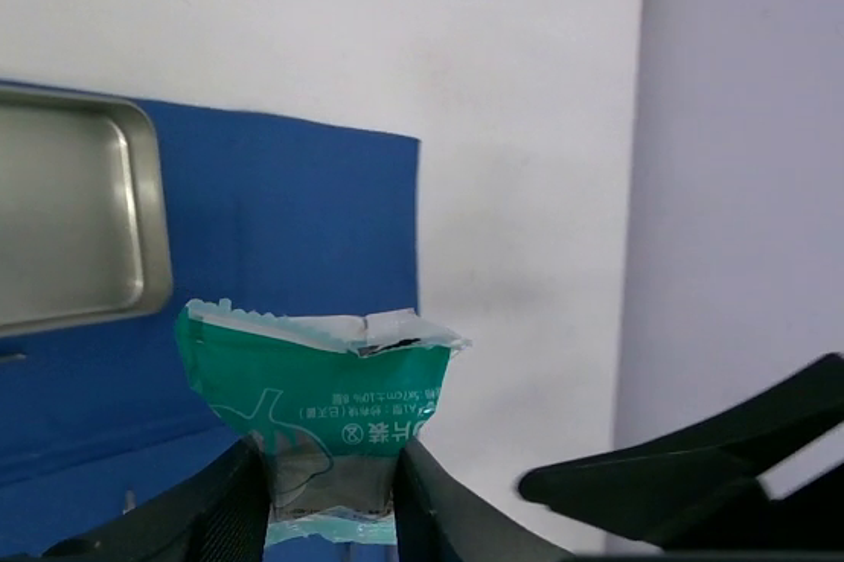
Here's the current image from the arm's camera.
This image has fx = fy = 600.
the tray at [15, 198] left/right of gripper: left
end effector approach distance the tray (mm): 123
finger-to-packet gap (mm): 35
